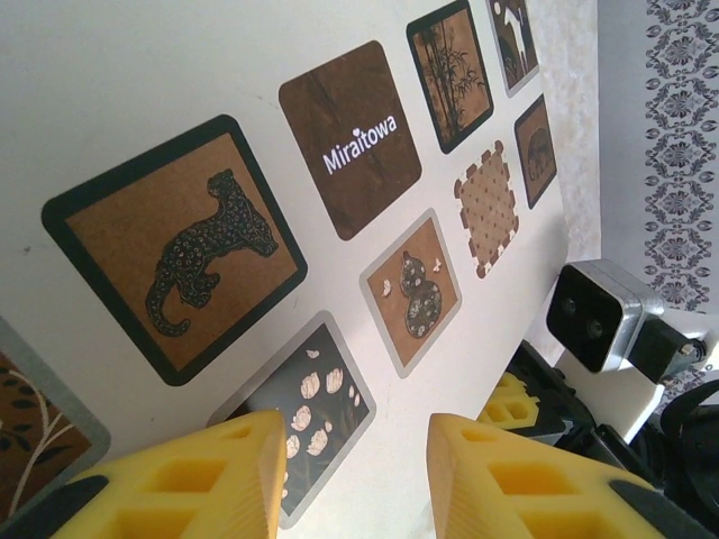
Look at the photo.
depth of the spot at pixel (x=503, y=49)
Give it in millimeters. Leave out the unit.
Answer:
162
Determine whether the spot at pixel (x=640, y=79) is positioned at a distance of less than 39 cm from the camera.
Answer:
No
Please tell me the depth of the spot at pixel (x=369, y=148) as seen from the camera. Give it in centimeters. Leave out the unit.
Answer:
11.3
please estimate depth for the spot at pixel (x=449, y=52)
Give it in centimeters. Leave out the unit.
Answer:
13.7
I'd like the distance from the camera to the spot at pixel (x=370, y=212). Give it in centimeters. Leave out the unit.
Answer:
11.5
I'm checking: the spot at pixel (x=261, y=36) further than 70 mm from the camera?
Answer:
Yes
